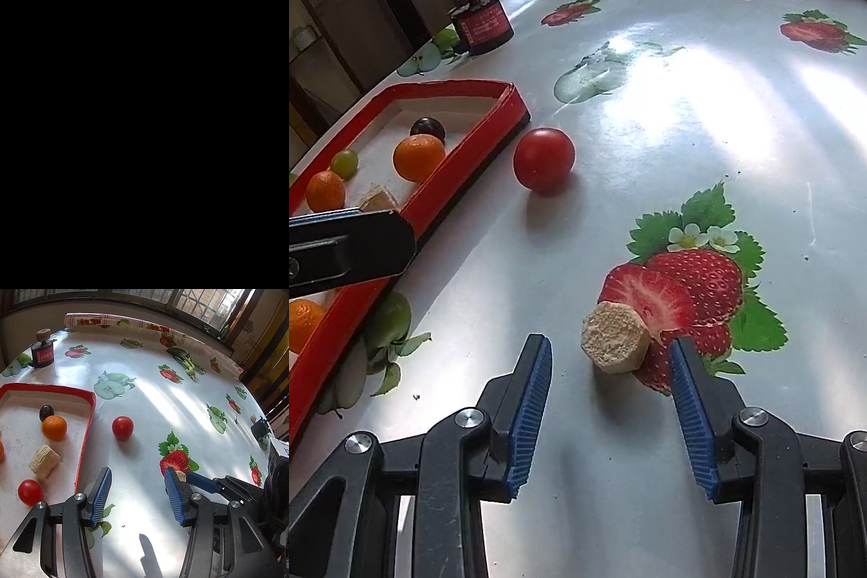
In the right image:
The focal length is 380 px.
<question>How wide do my fingers need to spread to hold the pale beige hexagonal chunk at (613, 338)? Answer in a sentence.</question>
<answer>The width of the pale beige hexagonal chunk at (613, 338) is 2.6 cm.</answer>
<question>camera to the pale beige hexagonal chunk at (613, 338) distance pls
Answer in a sentence.</question>
<answer>The estimated depth of the pale beige hexagonal chunk at (613, 338) from the camera is 12.6 cm.</answer>
